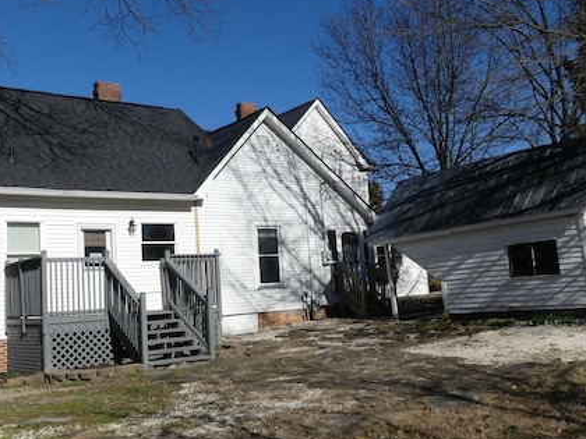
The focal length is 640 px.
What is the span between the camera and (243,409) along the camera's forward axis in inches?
287

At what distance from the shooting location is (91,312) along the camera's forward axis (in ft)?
42.3

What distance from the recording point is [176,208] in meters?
17.9

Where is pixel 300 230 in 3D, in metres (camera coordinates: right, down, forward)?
(0.24, 0.36, 20.54)

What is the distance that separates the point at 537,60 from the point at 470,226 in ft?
16.4

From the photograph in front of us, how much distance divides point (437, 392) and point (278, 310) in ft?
40.7

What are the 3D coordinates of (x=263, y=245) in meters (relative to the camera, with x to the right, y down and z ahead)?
(-0.93, 0.82, 19.80)

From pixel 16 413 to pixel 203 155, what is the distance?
1268 cm

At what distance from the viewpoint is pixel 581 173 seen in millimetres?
15262

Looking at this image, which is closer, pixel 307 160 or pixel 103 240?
pixel 103 240

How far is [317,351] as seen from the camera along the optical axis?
41.1 ft

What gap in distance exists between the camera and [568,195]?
14989 mm

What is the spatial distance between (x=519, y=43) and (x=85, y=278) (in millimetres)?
11549

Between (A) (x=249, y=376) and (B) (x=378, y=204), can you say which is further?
(B) (x=378, y=204)

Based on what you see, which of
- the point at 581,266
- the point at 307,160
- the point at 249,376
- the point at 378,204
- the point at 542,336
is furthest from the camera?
the point at 378,204

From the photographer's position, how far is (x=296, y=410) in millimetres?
6940

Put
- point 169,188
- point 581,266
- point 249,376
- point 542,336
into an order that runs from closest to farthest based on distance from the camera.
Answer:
1. point 249,376
2. point 542,336
3. point 581,266
4. point 169,188

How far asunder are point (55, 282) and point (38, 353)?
143cm

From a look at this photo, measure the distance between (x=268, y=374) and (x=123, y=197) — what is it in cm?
823

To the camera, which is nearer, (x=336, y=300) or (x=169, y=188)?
(x=169, y=188)

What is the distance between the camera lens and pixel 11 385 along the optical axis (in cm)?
1150

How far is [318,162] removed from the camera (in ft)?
68.4

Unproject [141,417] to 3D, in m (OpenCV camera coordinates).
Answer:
(-1.75, 2.29, 7.37)
